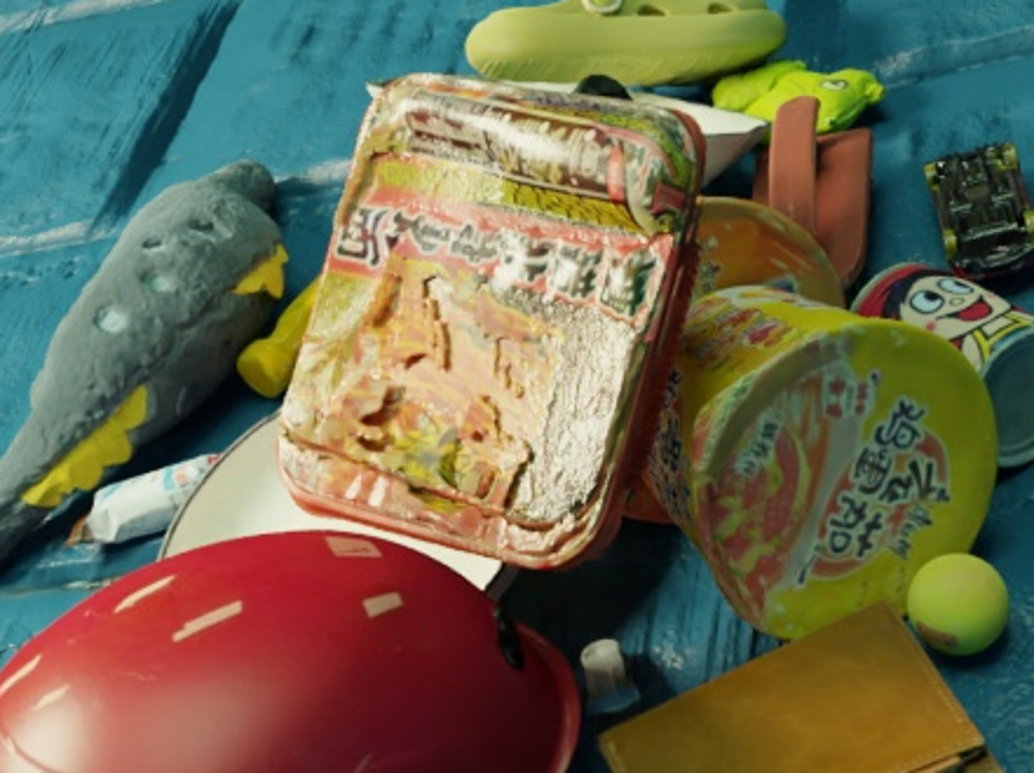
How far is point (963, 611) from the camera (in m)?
0.835
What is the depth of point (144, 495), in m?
1.077
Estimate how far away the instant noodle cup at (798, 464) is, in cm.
90.0
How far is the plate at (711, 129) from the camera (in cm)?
118.8
